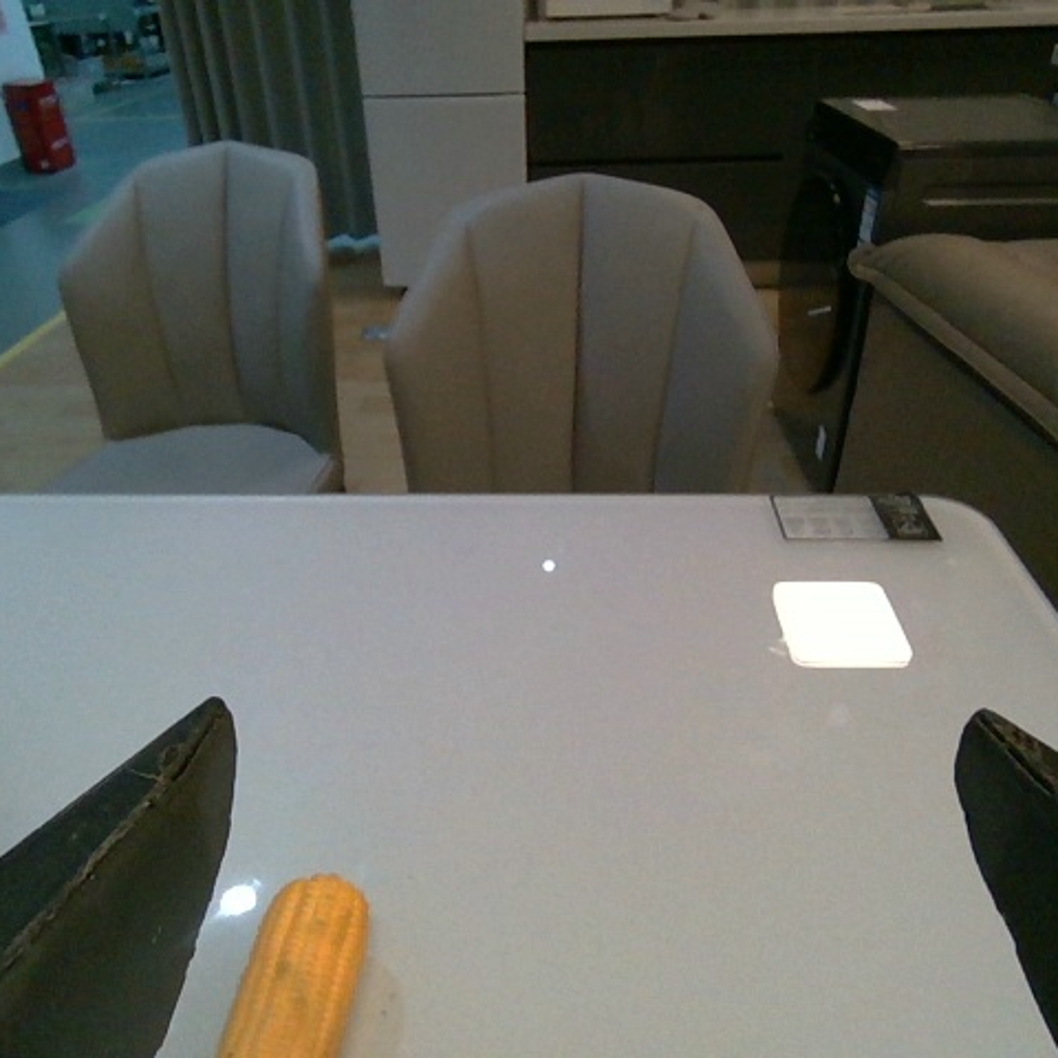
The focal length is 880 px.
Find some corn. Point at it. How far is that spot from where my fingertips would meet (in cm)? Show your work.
Where the fingertips would meet: pixel (591, 736), depth ≈ 10.0 cm
Corn: pixel (289, 1012), depth ≈ 36.4 cm
Forward = object depth − fingertip depth = 36.4 − 10.0 = 26.4 cm
Right of the fingertips ≈ -10.5 cm
Down from the fingertips ≈ 17.5 cm
Straight-line distance = √(forward² + right² + down²) = √(26.4² + (-10.5)² + 17.5²) = 33.4 cm
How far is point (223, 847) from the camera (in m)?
0.097
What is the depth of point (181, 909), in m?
0.086
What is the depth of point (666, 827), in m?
0.512
